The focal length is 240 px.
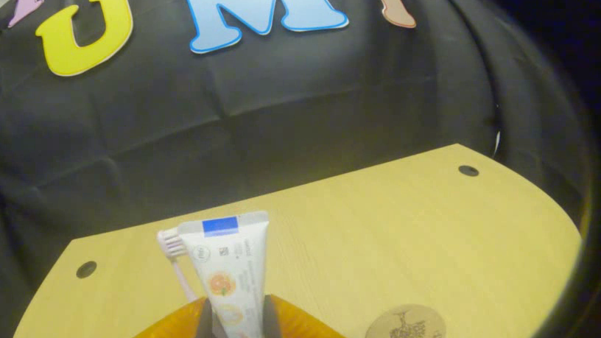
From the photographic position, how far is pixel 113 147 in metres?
0.419

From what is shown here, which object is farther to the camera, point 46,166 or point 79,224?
point 79,224

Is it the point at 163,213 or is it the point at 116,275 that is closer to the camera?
the point at 116,275

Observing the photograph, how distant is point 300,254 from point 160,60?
19.04 inches

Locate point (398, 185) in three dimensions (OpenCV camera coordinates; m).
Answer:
(0.197, 0.028, 0.457)

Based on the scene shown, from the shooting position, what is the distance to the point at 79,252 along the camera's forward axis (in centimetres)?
34.7

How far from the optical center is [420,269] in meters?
0.239

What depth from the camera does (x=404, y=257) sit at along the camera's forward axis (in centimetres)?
26.6

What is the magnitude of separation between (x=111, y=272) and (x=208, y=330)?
0.343 m

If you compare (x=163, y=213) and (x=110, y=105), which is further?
(x=163, y=213)

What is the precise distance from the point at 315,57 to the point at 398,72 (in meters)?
0.222

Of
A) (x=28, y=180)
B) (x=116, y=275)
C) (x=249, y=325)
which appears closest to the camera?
(x=249, y=325)

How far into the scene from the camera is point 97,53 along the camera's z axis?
0.343 meters

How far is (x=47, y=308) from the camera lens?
162 mm

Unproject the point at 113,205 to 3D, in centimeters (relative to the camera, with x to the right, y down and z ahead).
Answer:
(-44.7, 8.2, 45.3)

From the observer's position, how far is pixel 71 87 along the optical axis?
1.125 ft

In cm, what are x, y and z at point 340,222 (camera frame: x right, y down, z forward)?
(6.4, 8.9, 36.3)

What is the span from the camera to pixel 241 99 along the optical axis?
46.3cm

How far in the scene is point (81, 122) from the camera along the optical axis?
37.7cm

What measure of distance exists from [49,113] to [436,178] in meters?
0.896

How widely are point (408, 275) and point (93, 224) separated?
703 millimetres

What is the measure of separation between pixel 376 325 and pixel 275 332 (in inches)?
5.78

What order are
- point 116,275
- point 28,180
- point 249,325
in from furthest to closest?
point 28,180 → point 116,275 → point 249,325
